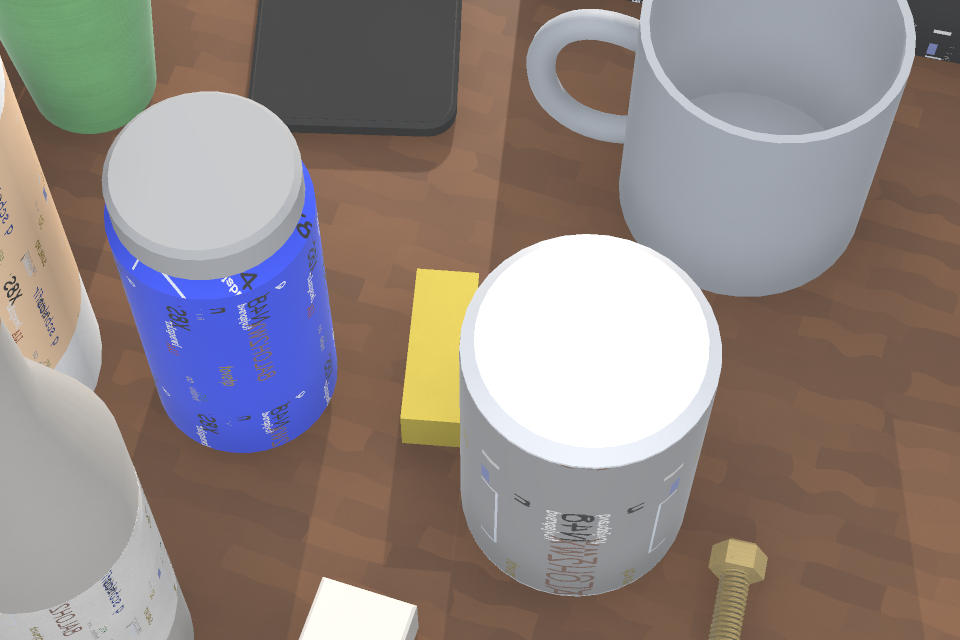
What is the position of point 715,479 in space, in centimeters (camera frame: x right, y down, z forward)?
(7.8, 5.3, 63.3)

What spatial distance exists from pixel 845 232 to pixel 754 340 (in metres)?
0.048

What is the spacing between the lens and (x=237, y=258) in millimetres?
527

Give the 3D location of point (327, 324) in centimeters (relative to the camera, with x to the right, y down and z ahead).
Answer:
(-4.8, 0.1, 60.5)

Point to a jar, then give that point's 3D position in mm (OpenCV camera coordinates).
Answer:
[223, 268], at (-71, -14, 529)

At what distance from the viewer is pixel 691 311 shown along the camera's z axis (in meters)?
0.538

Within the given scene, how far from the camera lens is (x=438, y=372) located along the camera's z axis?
2.067ft

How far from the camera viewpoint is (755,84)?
696 mm

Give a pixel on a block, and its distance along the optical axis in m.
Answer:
[435, 357], 0.633 m

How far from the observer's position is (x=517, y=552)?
23.24 inches

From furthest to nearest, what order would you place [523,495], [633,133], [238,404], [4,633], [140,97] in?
[140,97], [633,133], [238,404], [523,495], [4,633]

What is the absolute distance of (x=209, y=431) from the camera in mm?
619

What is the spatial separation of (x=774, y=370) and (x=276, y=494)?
0.174 metres

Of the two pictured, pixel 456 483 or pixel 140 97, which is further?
pixel 140 97

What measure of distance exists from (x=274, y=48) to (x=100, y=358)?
137mm

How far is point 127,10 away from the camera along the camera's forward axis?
642 millimetres

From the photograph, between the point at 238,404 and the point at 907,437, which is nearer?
the point at 238,404

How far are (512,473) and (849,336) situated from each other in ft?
0.562

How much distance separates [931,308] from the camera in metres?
0.664
